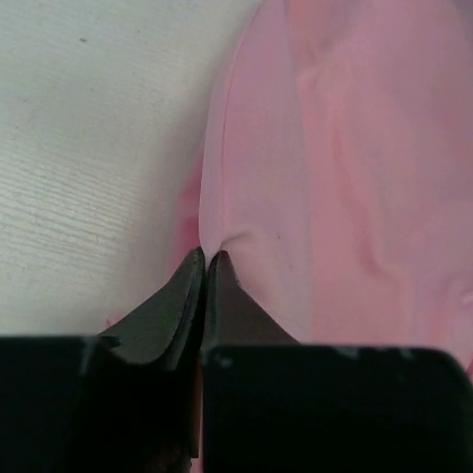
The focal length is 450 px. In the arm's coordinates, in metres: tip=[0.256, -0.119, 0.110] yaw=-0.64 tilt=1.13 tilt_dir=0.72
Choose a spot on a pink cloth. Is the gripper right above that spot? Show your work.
Pink cloth: pixel (390, 182)
Going straight down, the gripper lands at: (150, 272)
Gap right in the image ~ 0.162 m
Gap up in the image ~ 0.066 m
Image right, in the arm's axes = (cos(yaw), sin(yaw)) = (cos(-0.64), sin(-0.64)) = (0.802, -0.597)
Image up, in the arm's axes = (-sin(yaw), cos(yaw)) = (0.597, 0.802)
Move = gap right * image right + gap up * image up = 0.162 * (0.802, -0.597) + 0.066 * (0.597, 0.802) = (0.169, -0.044) m
Goal = tip + move = (0.256, -0.119) + (0.169, -0.044) = (0.425, -0.163) m
Length of the move = sqrt(0.169**2 + (-0.044)**2) = 0.175 m
Lined up (within 0.02 m)? 0.175 >= 0.02, so no
